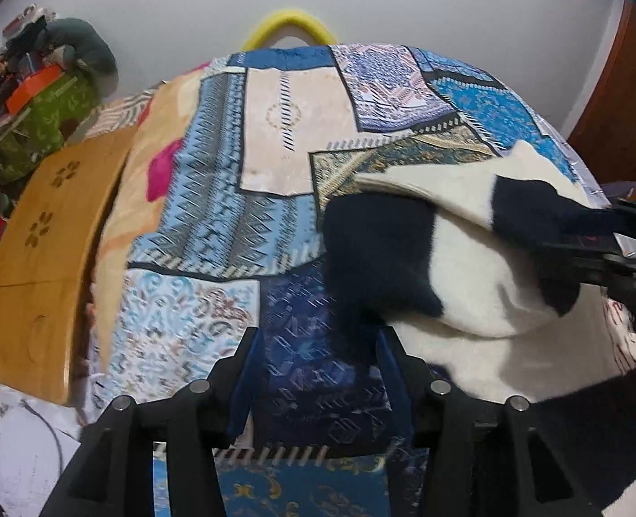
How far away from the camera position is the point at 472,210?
0.163m

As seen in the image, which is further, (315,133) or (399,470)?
(315,133)

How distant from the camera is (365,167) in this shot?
0.334 meters

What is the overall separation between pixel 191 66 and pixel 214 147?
1.095 meters

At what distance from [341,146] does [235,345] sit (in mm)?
303

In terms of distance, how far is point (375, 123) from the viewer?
37.9 centimetres

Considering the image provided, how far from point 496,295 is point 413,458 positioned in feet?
0.341

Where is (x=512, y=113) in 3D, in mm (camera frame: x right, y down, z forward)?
(398, -301, 403)

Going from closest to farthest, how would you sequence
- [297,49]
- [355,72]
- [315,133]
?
[315,133] → [355,72] → [297,49]

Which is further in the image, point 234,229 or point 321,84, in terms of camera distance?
point 321,84

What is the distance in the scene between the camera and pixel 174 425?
5.6 cm

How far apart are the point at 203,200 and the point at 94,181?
0.266m

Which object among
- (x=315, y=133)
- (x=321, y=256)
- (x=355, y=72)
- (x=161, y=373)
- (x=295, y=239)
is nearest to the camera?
(x=161, y=373)

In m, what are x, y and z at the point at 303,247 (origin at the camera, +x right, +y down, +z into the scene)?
(-0.012, -0.009, 0.230)

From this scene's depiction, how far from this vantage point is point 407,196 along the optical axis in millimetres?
190

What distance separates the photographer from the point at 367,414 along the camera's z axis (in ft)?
0.444

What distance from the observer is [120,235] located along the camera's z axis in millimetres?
259

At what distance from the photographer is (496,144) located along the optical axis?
29.1 centimetres

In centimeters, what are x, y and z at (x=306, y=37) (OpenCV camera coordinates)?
(-5.6, -100.3, 95.5)

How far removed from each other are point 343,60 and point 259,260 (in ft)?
1.454

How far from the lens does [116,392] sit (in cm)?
14.3

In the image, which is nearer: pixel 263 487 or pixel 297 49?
pixel 263 487

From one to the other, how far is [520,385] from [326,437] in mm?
121
